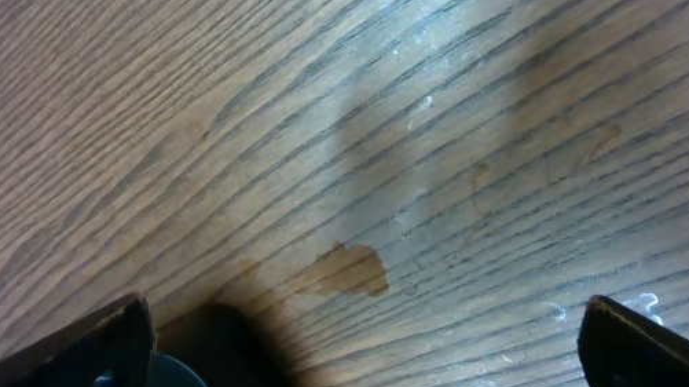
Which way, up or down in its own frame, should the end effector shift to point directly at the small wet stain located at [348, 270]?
down

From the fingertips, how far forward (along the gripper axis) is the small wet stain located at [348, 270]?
3.1 in

